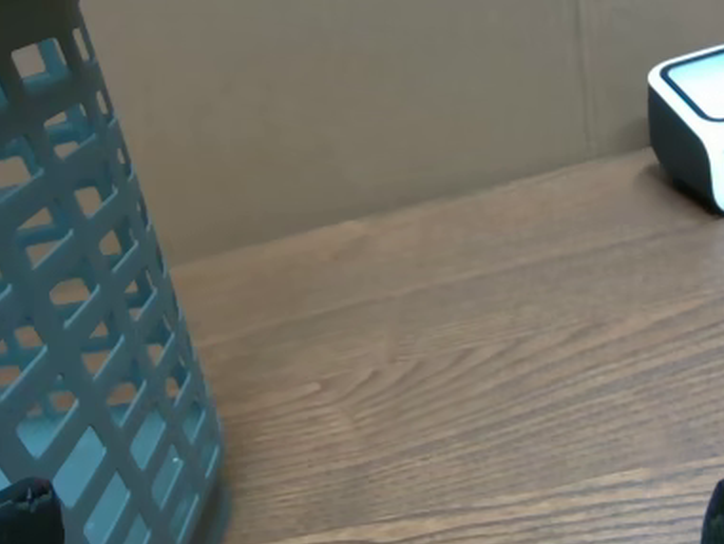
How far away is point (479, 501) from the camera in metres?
0.293

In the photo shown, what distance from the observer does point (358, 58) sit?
0.575 meters

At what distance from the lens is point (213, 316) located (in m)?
0.534

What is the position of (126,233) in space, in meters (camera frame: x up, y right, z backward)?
(0.016, -0.095, -0.251)

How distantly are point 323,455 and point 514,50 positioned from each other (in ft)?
1.329

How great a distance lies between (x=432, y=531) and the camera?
0.937ft

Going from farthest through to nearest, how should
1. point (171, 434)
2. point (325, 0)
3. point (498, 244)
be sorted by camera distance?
point (325, 0) > point (498, 244) > point (171, 434)

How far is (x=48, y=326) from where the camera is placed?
0.653 feet

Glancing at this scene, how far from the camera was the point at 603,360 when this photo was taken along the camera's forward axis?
1.160 feet

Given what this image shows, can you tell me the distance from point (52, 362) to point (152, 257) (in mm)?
77

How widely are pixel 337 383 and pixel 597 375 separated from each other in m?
0.162

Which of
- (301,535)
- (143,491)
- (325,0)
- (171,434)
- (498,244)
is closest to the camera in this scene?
(143,491)

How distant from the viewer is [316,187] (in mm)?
637

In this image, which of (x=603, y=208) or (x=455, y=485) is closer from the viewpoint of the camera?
(x=455, y=485)

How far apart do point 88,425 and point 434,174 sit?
468 mm

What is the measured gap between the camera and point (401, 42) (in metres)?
0.566

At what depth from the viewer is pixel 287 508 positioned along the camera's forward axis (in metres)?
0.322

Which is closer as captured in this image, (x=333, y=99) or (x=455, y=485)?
(x=455, y=485)

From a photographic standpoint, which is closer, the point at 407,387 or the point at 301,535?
the point at 301,535

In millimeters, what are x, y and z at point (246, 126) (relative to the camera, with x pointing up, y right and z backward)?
(142, -114, -613)

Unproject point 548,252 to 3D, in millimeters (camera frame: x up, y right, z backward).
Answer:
(15, 144, -477)

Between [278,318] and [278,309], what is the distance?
1.5 centimetres

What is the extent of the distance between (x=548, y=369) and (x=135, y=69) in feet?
1.551
